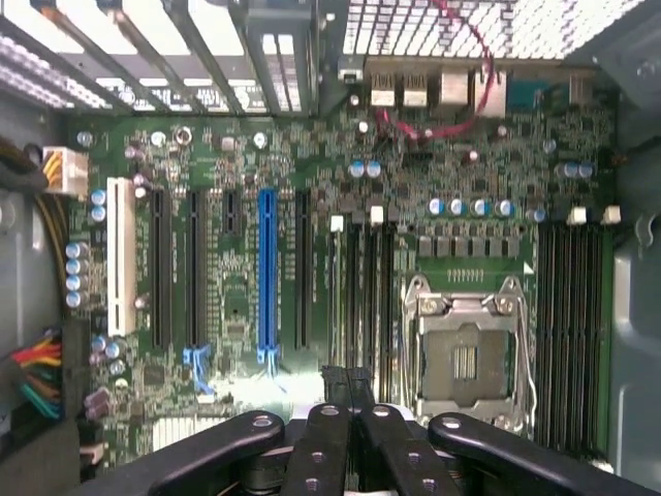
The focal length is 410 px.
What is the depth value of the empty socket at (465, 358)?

~24.0 centimeters

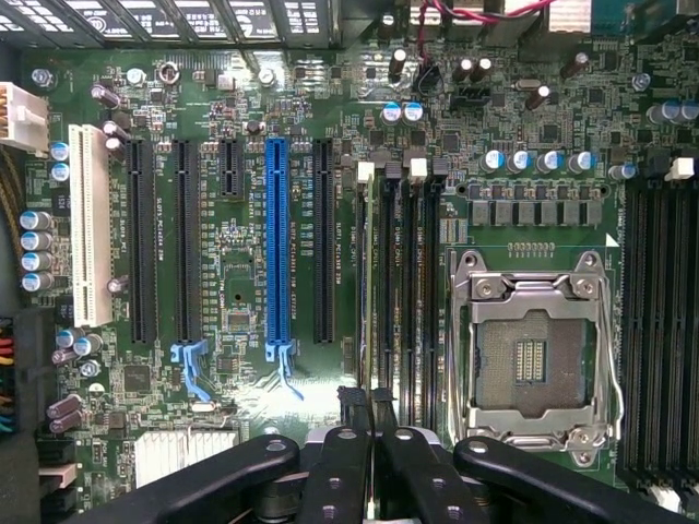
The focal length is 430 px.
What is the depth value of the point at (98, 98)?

~18.3 centimeters

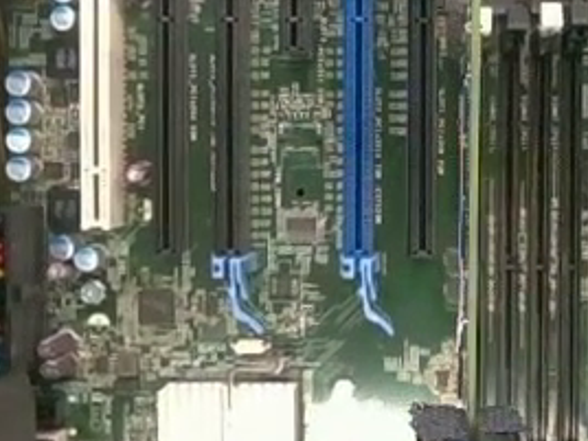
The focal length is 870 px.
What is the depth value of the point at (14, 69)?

~29.6 centimeters

